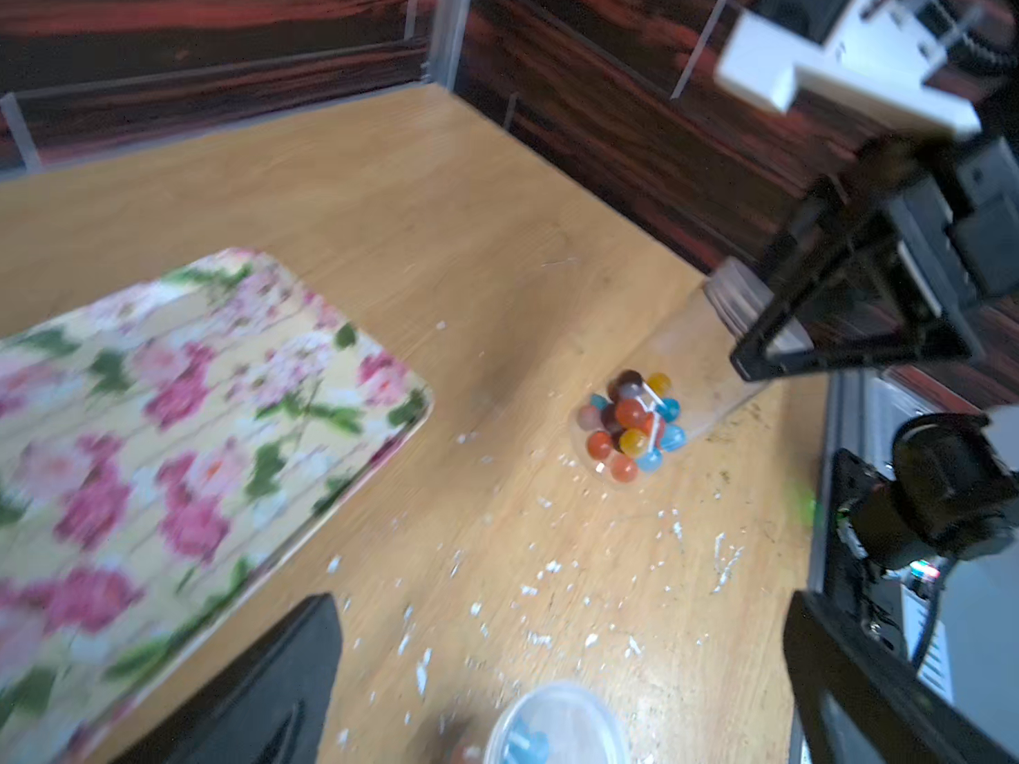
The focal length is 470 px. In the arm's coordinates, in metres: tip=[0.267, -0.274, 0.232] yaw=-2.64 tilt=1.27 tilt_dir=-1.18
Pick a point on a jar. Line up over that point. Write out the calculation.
Jar: pixel (684, 379)
Spot straight below the gripper: (409, 754)
Gap right in the image ≈ 0.083 m
Gap up in the image ≈ 0.123 m
Image right, in the arm's axes = (cos(yaw), sin(yaw)) = (cos(-2.64), sin(-2.64)) = (-0.877, -0.481)
Image up, in the arm's axes = (-sin(yaw), cos(yaw)) = (0.481, -0.877)
Move = gap right × image right + gap up × image up = 0.083 × (-0.877, -0.481) + 0.123 × (0.481, -0.877) = (-0.014, -0.148) m
New position = tip + move = (0.267, -0.274) + (-0.014, -0.148) = (0.253, -0.422) m
Length of the move = √((-0.014)² + (-0.148)²) = 0.149 m
Lined up to begin with (within 0.02 m)? 0.149 ≥ 0.02, so no
